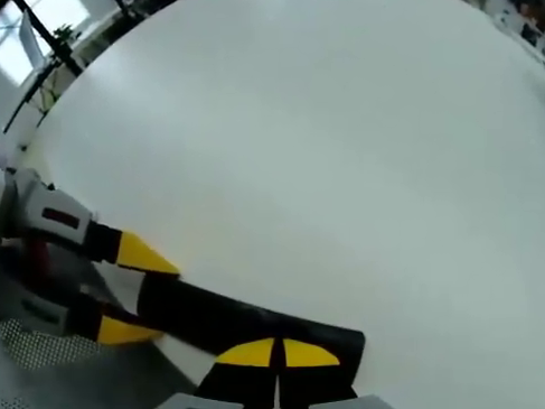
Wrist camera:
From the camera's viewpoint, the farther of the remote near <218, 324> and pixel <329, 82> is pixel <329, 82>.
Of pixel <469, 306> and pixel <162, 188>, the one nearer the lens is pixel <469, 306>.
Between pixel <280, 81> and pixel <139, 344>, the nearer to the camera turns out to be pixel <139, 344>.
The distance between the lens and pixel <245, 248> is 161 mm.
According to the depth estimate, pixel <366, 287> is 136 mm from the camera.
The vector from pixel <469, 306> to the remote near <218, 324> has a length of 176 mm.
